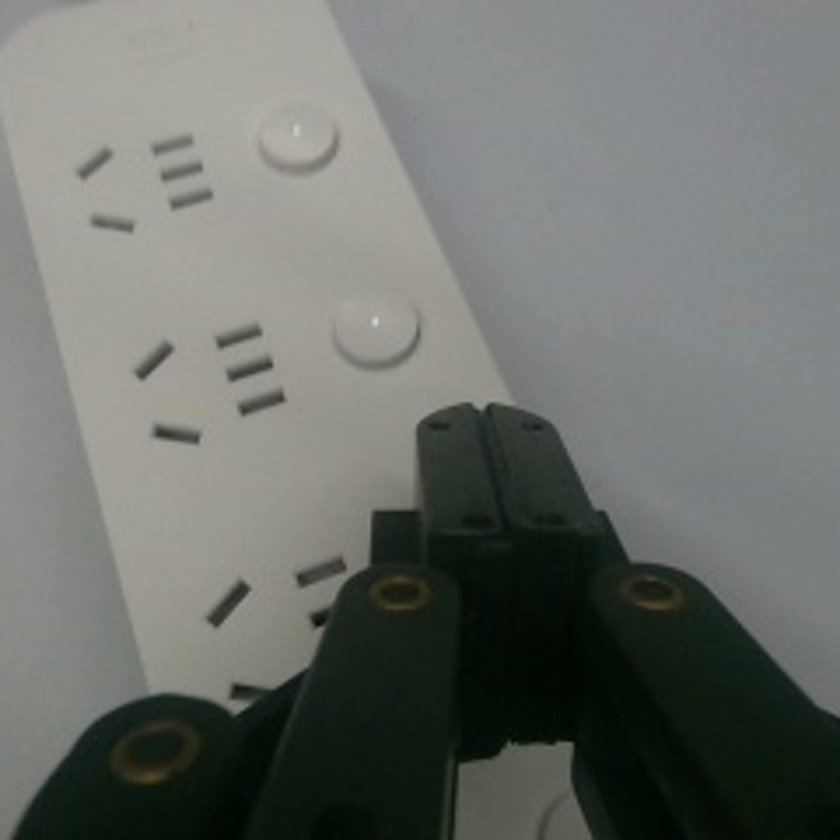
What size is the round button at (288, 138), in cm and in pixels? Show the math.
Real span ≈ 1.4 cm
Endpoints: (260, 138), (337, 138)
Span in pixels = 337 - 260 = 77 px
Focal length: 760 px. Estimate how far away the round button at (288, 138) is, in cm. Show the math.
Distance = focal length * real span / span in pixels = 760 * 1.4 / 77 = 13.8 cm
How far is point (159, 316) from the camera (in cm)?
12.6
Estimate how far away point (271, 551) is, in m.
0.113
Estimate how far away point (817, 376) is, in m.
0.166
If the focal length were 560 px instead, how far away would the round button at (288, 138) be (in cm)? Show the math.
Distance = focal length * real span / span in pixels = 560 * 1.4 / 77 = 10.2 cm
